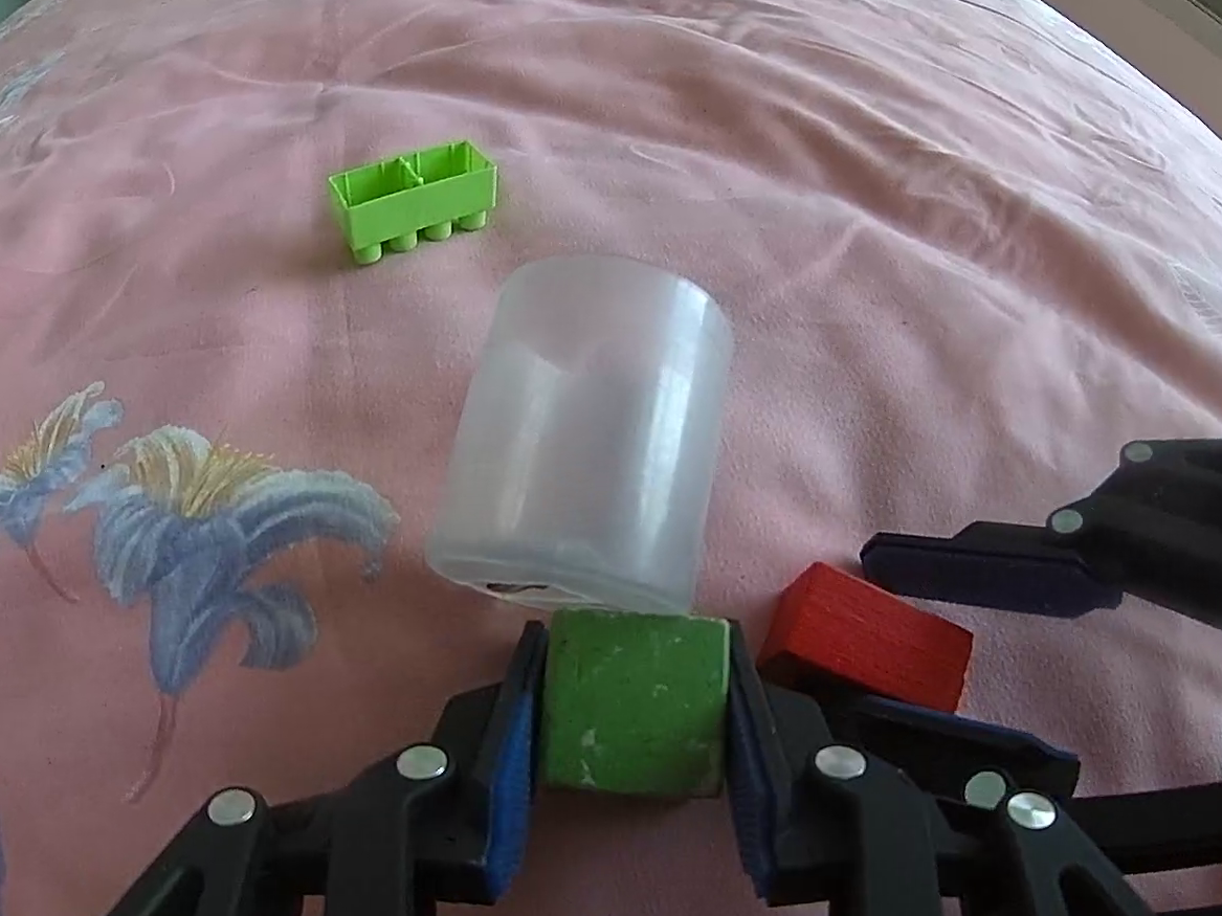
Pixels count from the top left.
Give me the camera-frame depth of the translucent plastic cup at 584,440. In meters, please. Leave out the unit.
0.097
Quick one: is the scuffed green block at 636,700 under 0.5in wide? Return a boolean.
false
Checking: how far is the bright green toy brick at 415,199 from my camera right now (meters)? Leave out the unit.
0.152
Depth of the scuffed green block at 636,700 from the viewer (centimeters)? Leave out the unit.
9.4
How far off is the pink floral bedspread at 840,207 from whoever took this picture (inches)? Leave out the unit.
7.7
